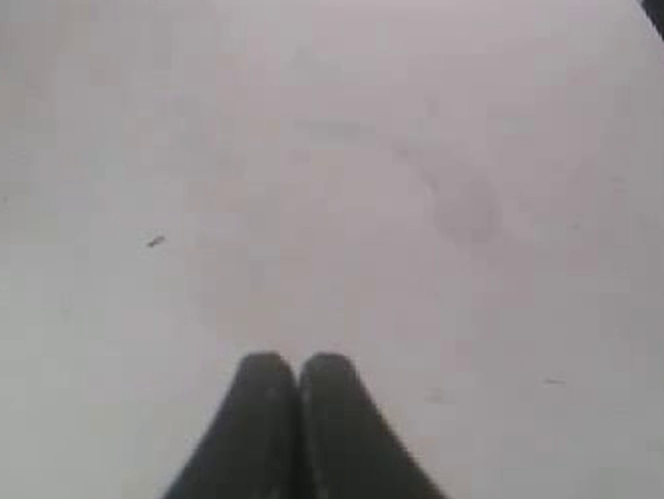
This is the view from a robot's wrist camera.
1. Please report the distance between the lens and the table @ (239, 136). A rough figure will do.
Looks like 40 cm.
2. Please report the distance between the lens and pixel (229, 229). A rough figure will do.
Looks like 36 cm.
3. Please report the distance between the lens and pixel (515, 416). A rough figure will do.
Looks like 32 cm.
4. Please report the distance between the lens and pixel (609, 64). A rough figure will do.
Looks like 50 cm.
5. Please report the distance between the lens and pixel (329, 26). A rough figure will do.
Looks like 47 cm.
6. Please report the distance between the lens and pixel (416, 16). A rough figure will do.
Looks like 50 cm.
